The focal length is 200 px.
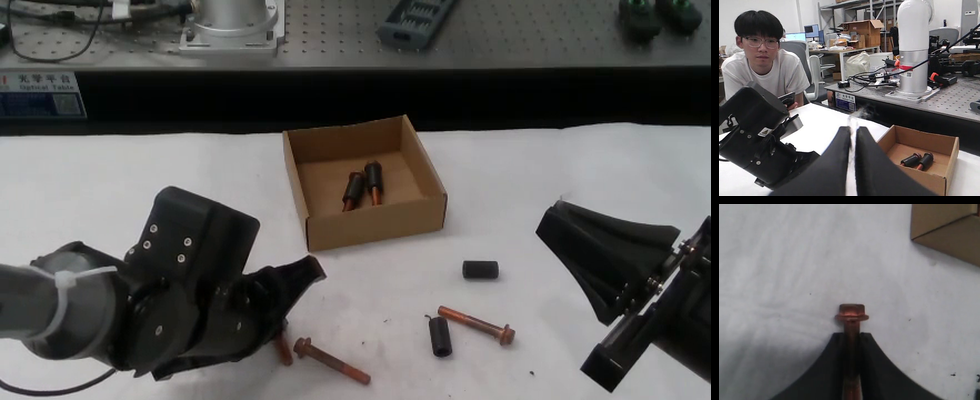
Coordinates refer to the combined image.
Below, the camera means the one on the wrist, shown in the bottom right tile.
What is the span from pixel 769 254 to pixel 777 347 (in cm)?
4.8

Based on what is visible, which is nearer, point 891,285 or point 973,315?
point 891,285

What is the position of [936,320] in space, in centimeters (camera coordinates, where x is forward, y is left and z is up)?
(17.0, -7.3, -2.3)

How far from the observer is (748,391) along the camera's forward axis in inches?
3.78

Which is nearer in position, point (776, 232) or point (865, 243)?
point (776, 232)

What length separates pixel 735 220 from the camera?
9.9 centimetres

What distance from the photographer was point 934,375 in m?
0.163

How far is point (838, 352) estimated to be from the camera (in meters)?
0.093

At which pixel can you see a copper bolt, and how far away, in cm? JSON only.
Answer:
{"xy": [851, 311], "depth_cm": 11.4}

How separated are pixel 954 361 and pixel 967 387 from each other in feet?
0.099

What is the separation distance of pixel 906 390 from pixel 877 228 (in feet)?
0.368

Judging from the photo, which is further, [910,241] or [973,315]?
[973,315]

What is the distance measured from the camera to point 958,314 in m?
0.185

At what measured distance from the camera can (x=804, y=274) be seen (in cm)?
11.5

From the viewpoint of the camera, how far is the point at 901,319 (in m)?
0.149

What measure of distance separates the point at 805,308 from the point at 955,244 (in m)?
0.125

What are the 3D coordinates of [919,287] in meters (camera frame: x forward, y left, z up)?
(0.163, -0.056, 0.005)

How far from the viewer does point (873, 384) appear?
0.231 feet
